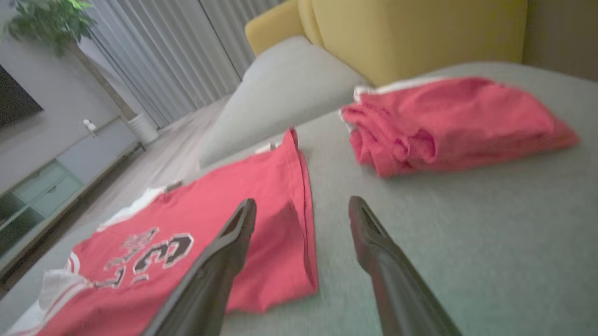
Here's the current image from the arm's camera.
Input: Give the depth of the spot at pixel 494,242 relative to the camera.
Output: That's 149 millimeters.
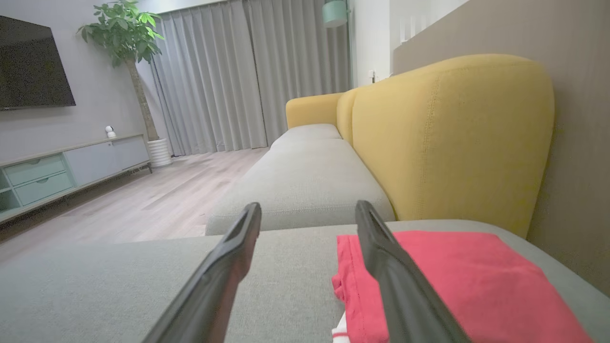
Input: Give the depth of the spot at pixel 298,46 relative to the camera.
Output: That's 3427 millimeters.
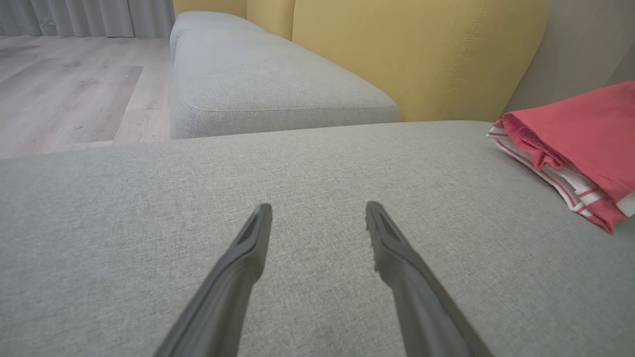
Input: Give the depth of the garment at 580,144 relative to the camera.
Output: That's 270 millimeters.
